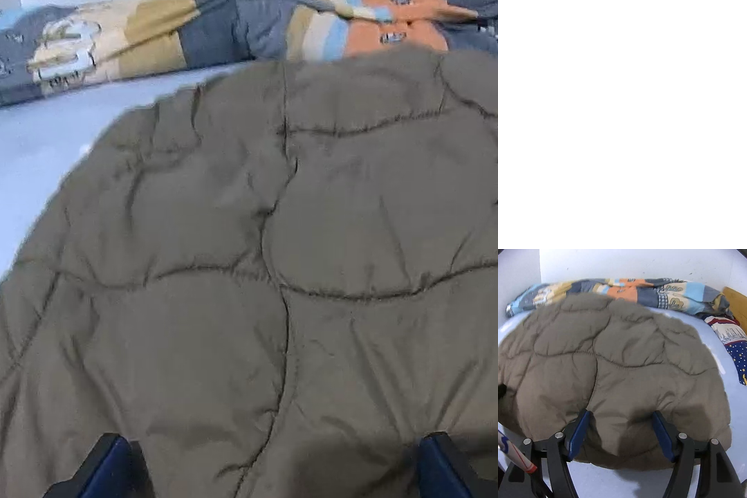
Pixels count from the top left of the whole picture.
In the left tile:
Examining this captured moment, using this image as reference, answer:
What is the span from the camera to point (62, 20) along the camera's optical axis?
0.73 m

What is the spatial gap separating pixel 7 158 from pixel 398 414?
55.0 centimetres

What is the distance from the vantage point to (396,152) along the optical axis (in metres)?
0.17

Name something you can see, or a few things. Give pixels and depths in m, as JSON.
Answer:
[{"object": "coat", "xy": [369, 304], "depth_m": 0.129}, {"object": "quilt", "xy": [279, 34], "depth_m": 0.642}]

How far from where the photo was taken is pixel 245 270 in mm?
149

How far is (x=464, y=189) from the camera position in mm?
152

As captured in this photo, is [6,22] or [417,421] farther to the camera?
[6,22]

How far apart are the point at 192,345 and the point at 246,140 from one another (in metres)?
0.12

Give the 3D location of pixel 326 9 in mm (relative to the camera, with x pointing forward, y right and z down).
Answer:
(641, 123, -420)

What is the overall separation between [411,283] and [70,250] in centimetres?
13.9

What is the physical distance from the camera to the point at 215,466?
0.342ft

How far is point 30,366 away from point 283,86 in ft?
0.65

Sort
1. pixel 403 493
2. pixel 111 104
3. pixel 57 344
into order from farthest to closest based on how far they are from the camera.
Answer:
1. pixel 111 104
2. pixel 57 344
3. pixel 403 493

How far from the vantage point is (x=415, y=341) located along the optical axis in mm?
118

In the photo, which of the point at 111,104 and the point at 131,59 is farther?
the point at 131,59

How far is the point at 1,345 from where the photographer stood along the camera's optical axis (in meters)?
0.14

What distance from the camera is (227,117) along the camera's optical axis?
23.2 cm

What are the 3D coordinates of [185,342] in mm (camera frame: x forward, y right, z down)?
(132, -20, 29)
